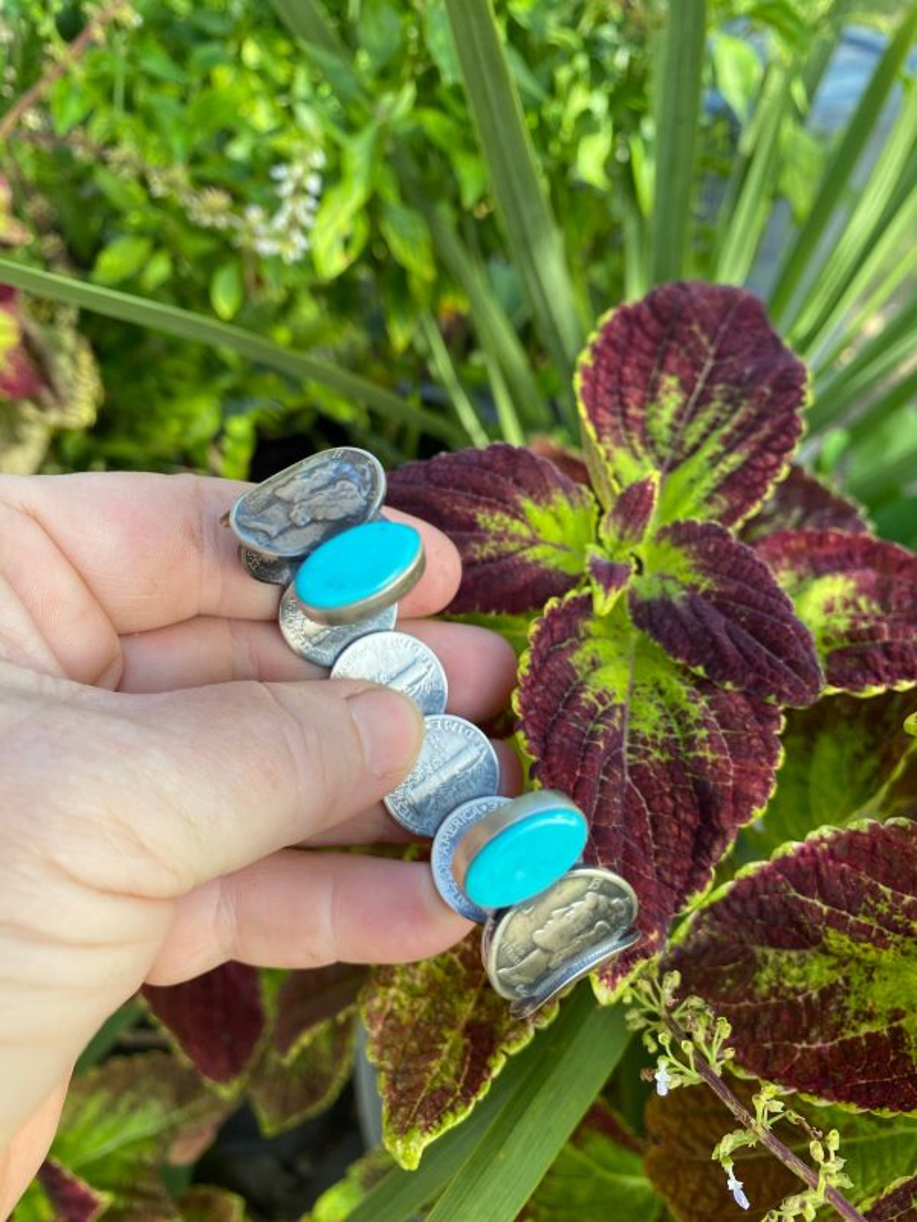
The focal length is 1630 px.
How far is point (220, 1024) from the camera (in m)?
0.348
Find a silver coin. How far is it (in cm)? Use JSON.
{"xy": [558, 937], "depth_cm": 25.5}
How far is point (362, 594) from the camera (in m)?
0.266
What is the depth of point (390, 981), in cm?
29.0
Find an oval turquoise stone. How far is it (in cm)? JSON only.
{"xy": [356, 564], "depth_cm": 27.0}
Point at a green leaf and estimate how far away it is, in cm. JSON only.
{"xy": [642, 758], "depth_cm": 26.7}
